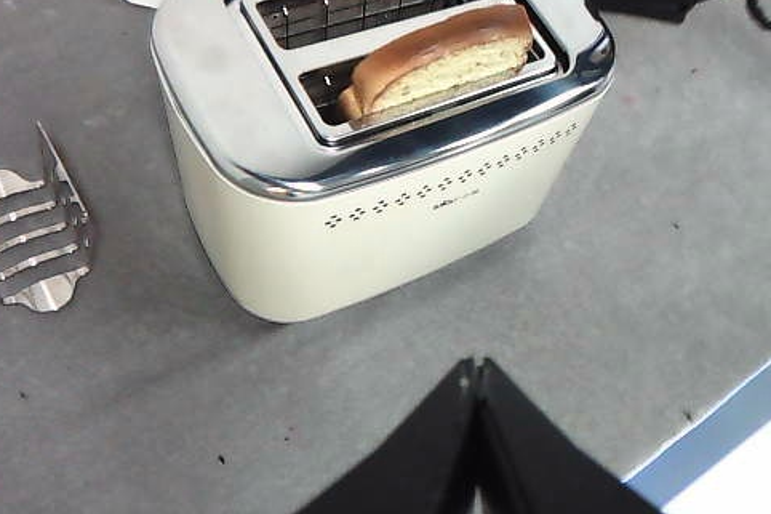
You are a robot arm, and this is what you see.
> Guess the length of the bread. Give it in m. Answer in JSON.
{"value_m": 0.101}
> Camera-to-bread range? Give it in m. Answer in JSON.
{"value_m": 0.360}
